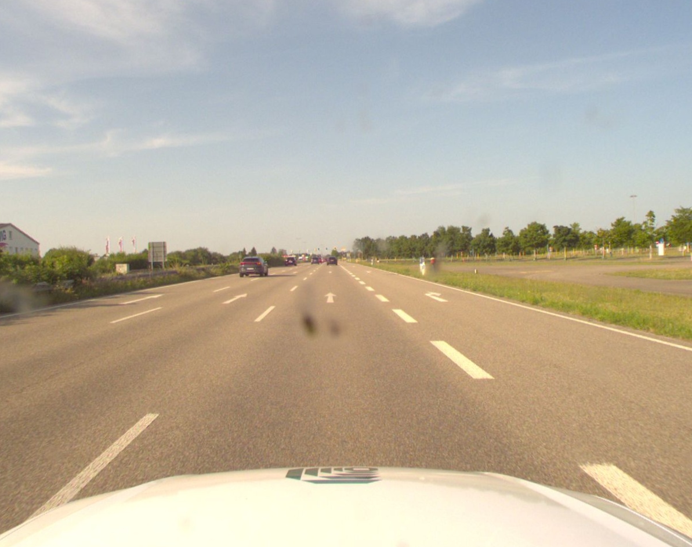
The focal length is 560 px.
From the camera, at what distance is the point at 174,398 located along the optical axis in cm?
610

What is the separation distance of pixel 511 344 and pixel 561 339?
116 centimetres

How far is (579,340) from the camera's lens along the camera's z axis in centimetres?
981

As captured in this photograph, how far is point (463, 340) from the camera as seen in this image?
10041 millimetres

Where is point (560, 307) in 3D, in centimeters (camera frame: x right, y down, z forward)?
(566, 89, 1529)

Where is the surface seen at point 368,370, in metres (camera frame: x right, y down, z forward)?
(0.28, 1.26, 7.51)

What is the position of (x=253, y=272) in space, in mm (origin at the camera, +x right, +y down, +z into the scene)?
(-7016, -118, 41910)

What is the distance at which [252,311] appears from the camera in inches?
616

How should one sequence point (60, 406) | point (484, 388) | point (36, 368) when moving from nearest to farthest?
point (60, 406)
point (484, 388)
point (36, 368)

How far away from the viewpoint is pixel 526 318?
43.8 feet

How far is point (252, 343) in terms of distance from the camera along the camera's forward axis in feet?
32.6

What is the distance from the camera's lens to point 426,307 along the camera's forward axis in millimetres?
16336

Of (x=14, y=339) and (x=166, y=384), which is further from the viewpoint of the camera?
(x=14, y=339)

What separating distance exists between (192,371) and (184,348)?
1.95 m

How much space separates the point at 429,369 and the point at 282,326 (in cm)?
528

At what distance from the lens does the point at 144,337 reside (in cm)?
1073

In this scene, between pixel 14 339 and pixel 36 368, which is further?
pixel 14 339

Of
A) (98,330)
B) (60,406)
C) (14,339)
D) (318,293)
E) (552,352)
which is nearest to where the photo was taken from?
(60,406)

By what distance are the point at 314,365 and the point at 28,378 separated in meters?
3.73

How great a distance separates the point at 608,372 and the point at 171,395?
5.36 metres

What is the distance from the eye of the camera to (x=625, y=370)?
24.5 feet

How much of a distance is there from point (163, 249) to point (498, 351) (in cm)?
6905
